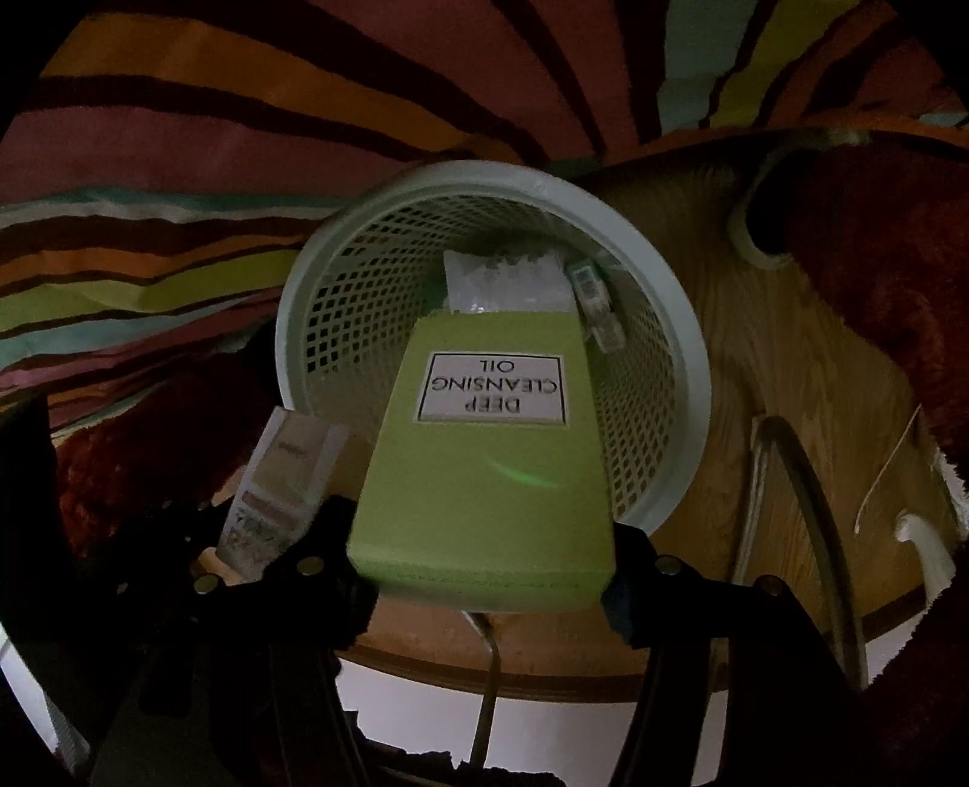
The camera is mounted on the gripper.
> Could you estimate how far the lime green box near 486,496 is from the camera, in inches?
It's about 3.3 in away.
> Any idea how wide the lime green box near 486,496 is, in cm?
About 5.8 cm, judging by the image.
